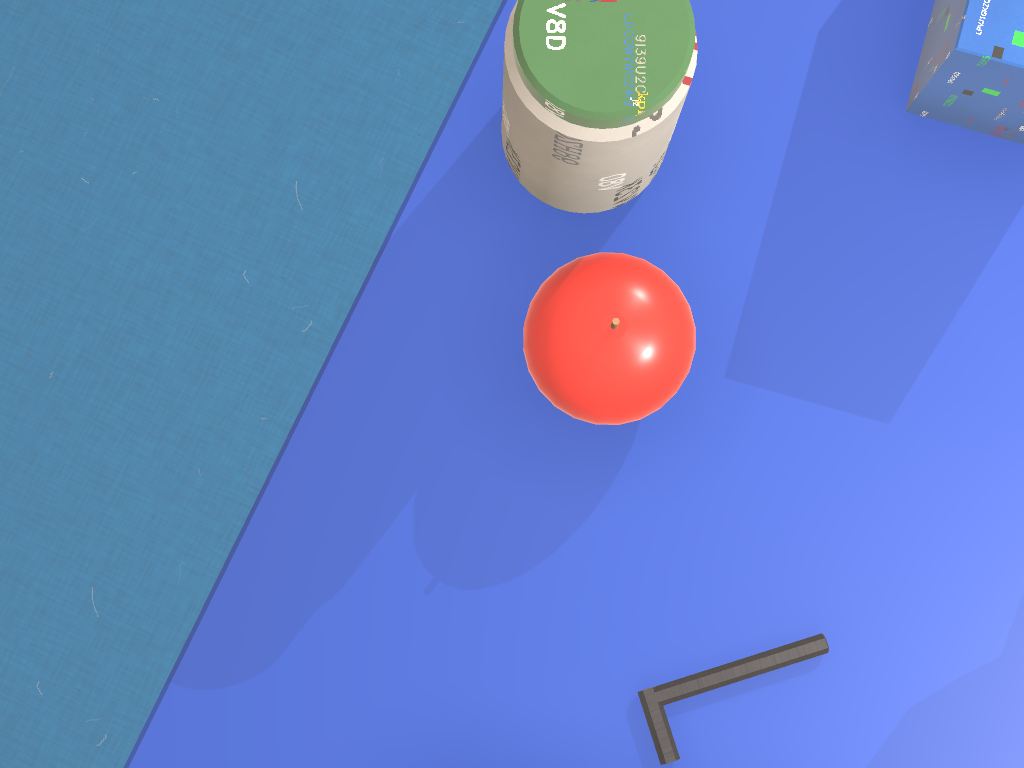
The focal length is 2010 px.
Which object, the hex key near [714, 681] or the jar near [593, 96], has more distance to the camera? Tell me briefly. The hex key.
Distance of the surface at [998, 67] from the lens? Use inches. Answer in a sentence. Its depth is about 27.9 in.
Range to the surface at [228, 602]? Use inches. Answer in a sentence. I'd estimate 29.8 in.
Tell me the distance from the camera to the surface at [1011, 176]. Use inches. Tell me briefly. Maybe 30.8 in.
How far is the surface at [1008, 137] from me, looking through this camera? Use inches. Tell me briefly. 30.7 in.
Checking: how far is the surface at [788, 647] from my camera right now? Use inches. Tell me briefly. 29.6 in from the camera.
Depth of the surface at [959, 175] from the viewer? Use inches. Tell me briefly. About 30.8 in from the camera.
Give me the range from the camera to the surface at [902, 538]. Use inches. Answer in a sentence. The surface at [902, 538] sits about 30.1 in away.
